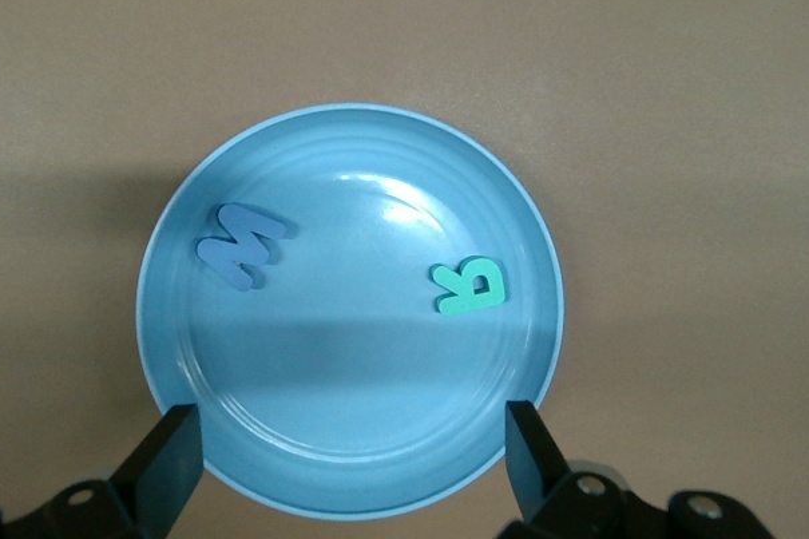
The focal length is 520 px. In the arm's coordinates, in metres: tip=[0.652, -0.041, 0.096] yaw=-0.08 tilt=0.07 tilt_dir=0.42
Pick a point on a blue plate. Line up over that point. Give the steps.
Blue plate: pixel (351, 290)
Spot straight below the gripper: (352, 323)
Offset right in the image ≈ -0.001 m
Offset up in the image ≈ 0.016 m
Image right, in the arm's axes = (cos(yaw), sin(yaw)) = (cos(-0.08), sin(-0.08)) = (0.997, -0.080)
Image up, in the arm's axes = (-sin(yaw), cos(yaw)) = (0.080, 0.997)
Move = offset right × image right + offset up × image up = -0.001 × (0.997, -0.080) + 0.016 × (0.080, 0.997) = (0.000, 0.016) m
Target = tip + move = (0.652, -0.041) + (0.000, 0.016) = (0.652, -0.025) m
Distance to move = √(0.000² + 0.016²) = 0.016 m
Lined up already (within 0.02 m)? 0.016 < 0.02, so yes
